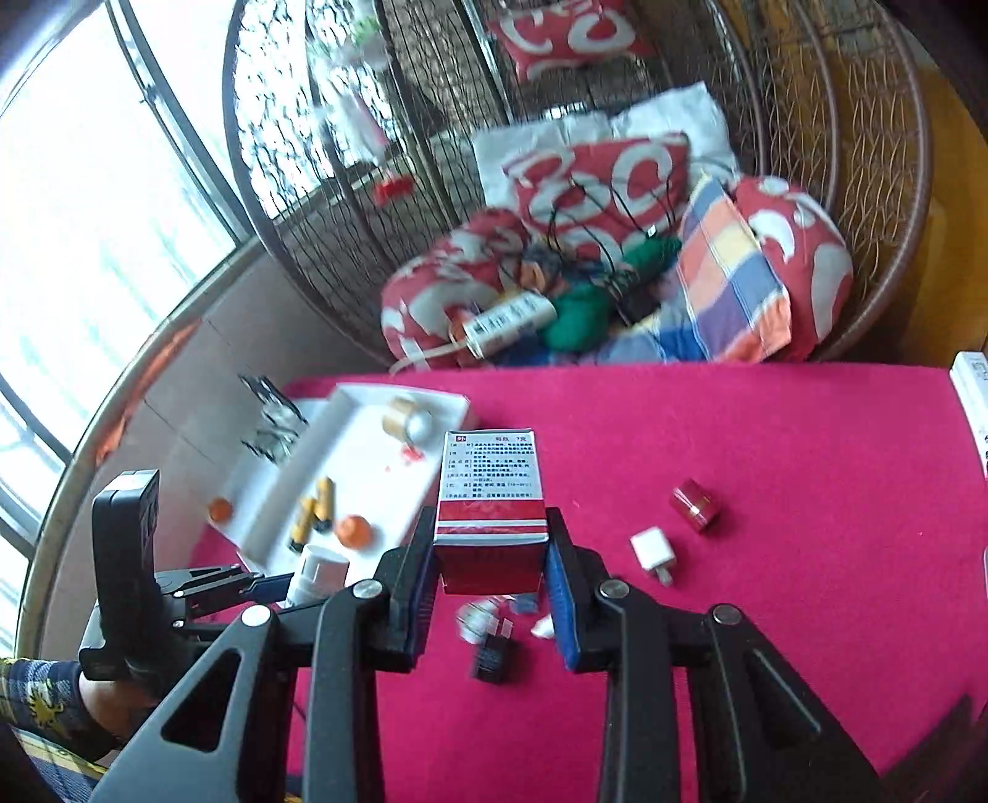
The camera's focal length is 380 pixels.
The red box at (492,530) measures 1.2 in across.
The estimate for the length of the red box at (492,530) is 2.2 in.
The red box at (492,530) lies at roughly 4.0 in from the camera.
